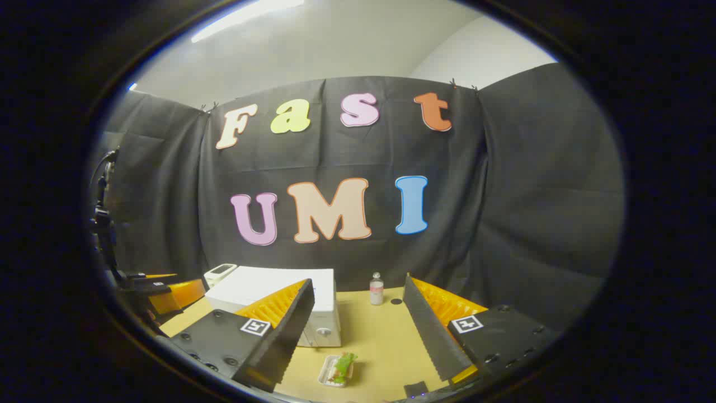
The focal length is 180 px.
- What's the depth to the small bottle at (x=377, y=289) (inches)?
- Roughly 28.7 in from the viewpoint.
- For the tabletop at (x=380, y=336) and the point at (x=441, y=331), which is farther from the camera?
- The tabletop at (x=380, y=336), I'd say.
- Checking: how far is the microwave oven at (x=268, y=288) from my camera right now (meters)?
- That's 0.496 m.
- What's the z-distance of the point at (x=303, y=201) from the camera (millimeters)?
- 802 mm.
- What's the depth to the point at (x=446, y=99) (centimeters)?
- 78.2 cm or so.
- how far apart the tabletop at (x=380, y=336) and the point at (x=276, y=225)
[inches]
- 29.0 in or so.
